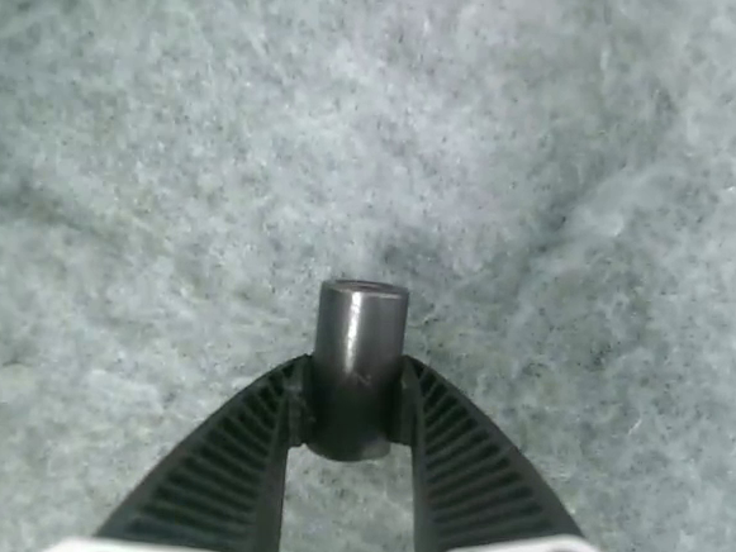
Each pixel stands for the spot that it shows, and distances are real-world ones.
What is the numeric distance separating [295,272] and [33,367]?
0.208ft

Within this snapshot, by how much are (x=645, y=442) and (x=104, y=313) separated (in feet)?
0.457

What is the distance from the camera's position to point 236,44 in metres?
0.138

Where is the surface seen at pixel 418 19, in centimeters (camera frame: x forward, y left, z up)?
(14.2, -1.3, 6.3)

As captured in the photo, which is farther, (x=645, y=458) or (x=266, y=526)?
(x=645, y=458)

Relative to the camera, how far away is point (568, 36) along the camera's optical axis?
146 mm

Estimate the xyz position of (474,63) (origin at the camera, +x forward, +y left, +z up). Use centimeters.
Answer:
(14.4, -2.7, 5.3)

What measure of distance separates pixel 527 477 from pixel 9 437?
115 mm

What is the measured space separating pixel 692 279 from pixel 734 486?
57 millimetres

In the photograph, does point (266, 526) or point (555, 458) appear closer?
point (266, 526)

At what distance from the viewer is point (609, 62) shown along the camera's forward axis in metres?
0.148

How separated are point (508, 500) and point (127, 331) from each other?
0.308ft

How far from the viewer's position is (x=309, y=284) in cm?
14.0

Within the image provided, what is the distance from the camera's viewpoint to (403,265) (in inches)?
5.62

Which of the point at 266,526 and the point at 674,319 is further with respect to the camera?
the point at 674,319

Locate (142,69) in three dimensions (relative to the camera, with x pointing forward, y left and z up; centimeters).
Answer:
(13.5, 5.3, 4.8)

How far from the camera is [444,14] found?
143 millimetres

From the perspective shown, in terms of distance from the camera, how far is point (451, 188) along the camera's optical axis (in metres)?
0.144

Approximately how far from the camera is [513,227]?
14.6 cm

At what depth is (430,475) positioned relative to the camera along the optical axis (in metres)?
0.095
